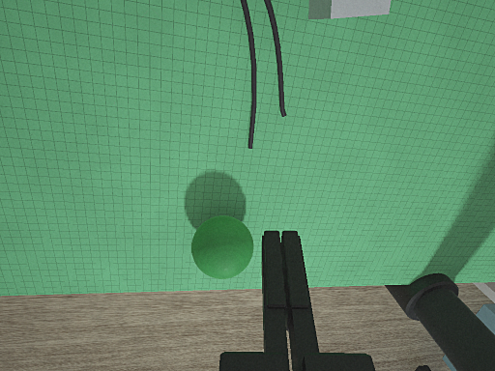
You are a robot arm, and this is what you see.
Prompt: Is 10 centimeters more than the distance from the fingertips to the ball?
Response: nope

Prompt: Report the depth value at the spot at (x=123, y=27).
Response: 22.9 centimeters

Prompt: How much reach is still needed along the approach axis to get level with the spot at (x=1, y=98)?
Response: 15.6 centimeters

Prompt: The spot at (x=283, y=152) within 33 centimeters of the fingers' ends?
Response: yep

